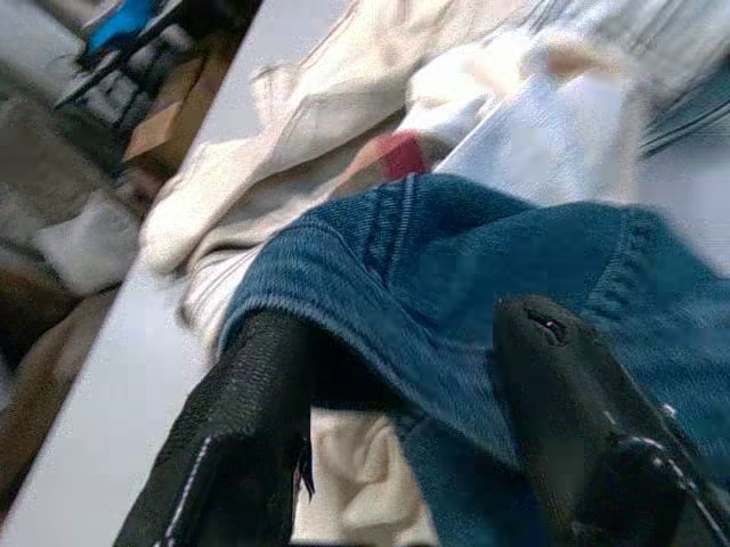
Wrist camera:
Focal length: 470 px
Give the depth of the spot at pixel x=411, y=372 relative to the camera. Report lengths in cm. Around 9.0 cm.
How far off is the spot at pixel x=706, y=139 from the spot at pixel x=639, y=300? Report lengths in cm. Estimated: 14.5 cm.
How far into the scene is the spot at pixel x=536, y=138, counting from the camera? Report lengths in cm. Close to 17.8 cm.
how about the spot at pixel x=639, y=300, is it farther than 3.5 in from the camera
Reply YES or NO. YES
